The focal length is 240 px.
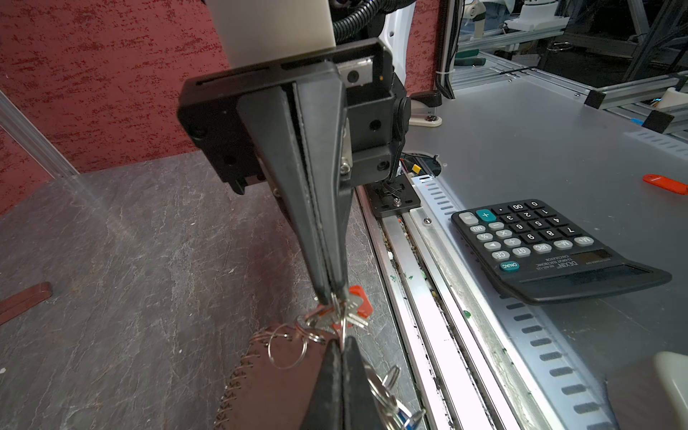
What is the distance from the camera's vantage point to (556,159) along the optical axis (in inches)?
15.30

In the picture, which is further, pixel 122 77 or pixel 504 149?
pixel 122 77

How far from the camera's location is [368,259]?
0.995 ft

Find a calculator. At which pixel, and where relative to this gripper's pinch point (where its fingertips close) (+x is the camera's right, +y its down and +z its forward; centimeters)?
(539,245), offset (20.6, -2.0, 15.6)

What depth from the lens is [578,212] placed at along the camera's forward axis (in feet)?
1.015

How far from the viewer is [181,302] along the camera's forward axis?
0.293 metres

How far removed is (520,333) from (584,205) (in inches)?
8.30

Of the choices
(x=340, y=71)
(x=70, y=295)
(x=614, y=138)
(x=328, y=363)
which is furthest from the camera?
(x=614, y=138)

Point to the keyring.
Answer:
[309,334]

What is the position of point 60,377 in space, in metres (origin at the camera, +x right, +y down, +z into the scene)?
(-0.290, 0.158, 0.249)

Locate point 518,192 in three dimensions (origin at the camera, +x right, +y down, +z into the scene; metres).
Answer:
(0.256, -0.029, 0.350)

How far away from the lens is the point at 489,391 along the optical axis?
0.196 metres

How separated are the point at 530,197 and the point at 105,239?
0.660 metres

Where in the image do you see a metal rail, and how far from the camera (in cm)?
(416, 297), 26.0 cm

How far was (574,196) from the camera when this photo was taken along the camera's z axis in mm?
328

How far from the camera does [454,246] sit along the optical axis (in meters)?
0.297

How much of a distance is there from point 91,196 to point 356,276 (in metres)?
0.591

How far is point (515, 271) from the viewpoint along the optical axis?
0.762 feet

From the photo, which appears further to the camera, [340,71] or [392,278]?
[392,278]

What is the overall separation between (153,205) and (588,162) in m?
0.742

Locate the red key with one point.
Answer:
[366,311]
